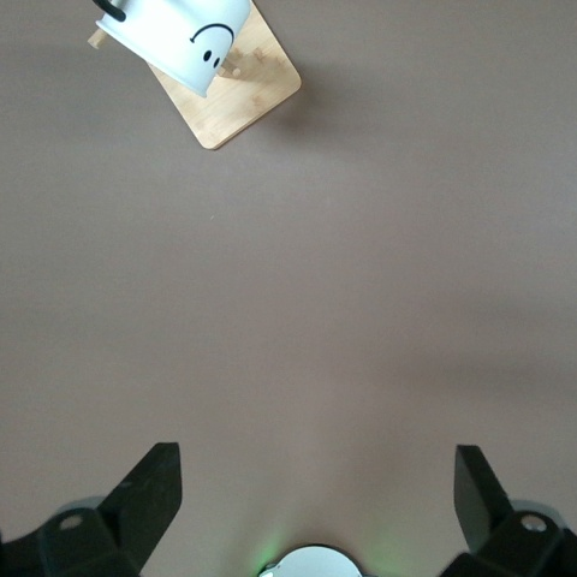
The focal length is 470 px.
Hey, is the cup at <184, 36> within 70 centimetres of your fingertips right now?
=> Yes
